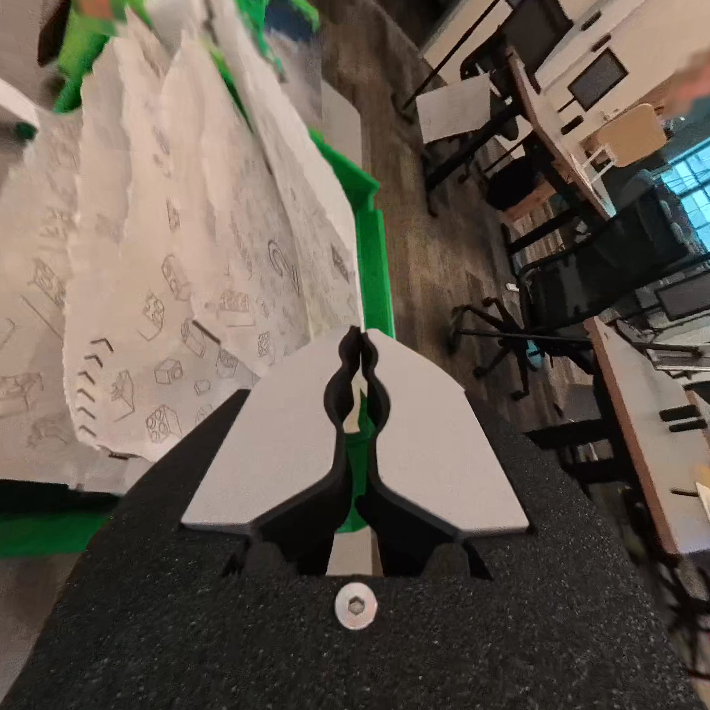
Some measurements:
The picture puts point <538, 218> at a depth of 407 cm.
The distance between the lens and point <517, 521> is 6 cm.
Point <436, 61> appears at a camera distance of 344 cm.
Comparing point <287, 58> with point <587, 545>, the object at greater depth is point <287, 58>.
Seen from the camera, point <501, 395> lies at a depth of 204 cm.
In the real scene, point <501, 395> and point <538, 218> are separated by 297 cm, point to point.
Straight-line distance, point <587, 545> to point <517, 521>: 1 cm.
